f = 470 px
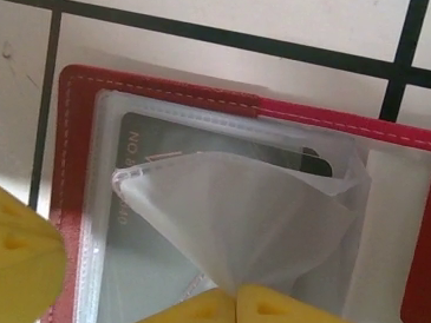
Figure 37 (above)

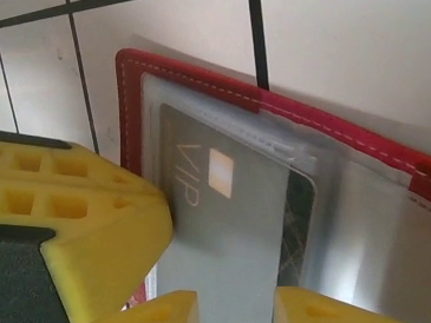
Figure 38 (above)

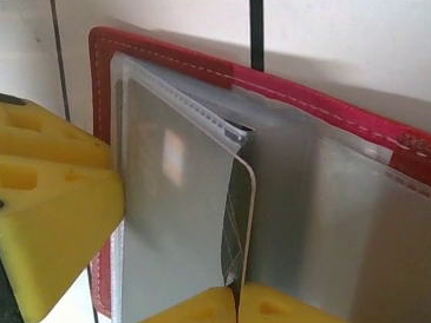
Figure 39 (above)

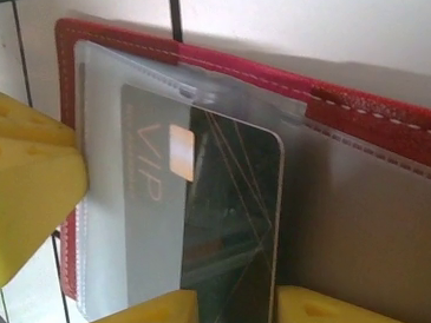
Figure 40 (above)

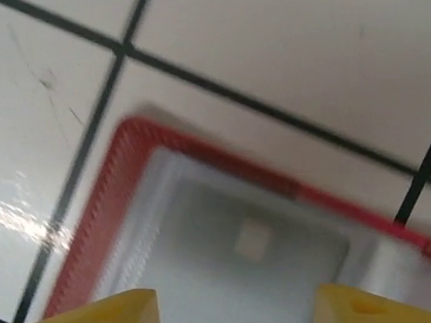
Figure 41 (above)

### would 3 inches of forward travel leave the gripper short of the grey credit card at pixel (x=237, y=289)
no

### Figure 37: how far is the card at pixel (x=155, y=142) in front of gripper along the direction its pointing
2 inches

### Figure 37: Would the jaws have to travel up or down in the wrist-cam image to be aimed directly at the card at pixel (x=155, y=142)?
up

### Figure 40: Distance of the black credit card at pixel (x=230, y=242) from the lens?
4 inches

